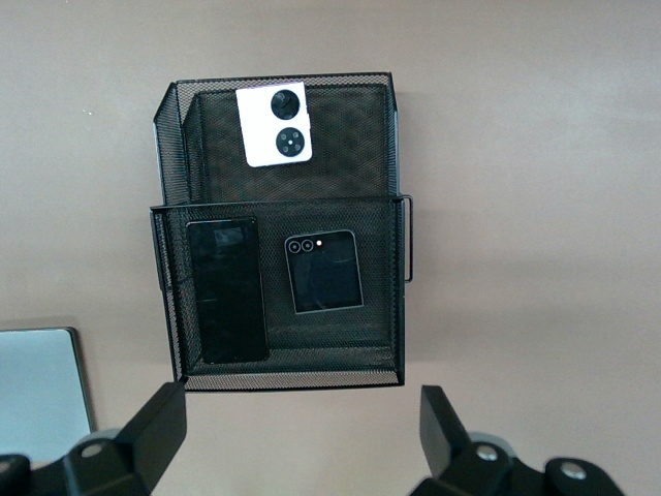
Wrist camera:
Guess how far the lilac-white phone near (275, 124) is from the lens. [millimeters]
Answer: 435 millimeters
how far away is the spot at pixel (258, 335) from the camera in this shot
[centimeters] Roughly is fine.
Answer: 43 centimeters
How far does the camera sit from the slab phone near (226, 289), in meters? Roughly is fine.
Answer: 0.42 meters
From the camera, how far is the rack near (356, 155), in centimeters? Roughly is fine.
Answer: 52 centimeters
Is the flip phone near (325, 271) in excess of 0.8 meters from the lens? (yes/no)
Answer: No
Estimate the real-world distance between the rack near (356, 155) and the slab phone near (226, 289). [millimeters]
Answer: 241 millimeters
